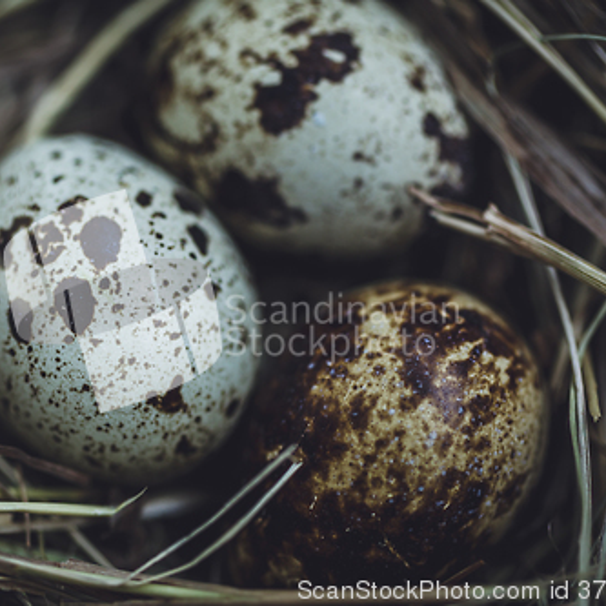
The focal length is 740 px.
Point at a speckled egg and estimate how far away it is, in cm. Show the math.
Location: (106, 310)
Endpoints: (37, 142), (175, 474)
Size in pixels = sqrt((175 - 37)^2 + (474 - 142)^2) = 360 px
Actual size: about 3.2 cm
Depth = focal length * actual size / size in pixels = 740 * 3.2 / 360 = 6.6 cm
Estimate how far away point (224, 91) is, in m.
0.073
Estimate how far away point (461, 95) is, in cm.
7.8
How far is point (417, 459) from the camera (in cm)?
6.1
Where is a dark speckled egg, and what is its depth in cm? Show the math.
Location: (395, 443)
Endpoints: (268, 585), (501, 319)
Size in pixels = sqrt((501 - 268)^2 + (585 - 319)^2) = 354 px
Actual size: about 3.1 cm
Depth = focal length * actual size / size in pixels = 740 * 3.1 / 354 = 6.5 cm
